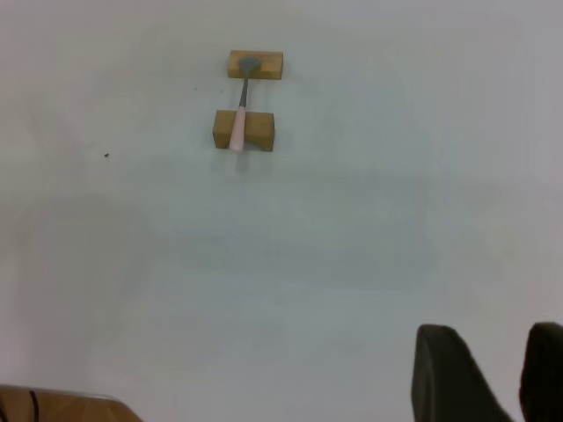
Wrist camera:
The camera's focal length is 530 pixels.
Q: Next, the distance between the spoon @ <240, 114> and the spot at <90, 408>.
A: About 30.4cm.
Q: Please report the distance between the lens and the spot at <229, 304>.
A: Roughly 48.2cm.
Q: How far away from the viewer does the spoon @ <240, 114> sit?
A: That's 54.6cm.
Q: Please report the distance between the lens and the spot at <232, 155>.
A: I'd say 56.3cm.
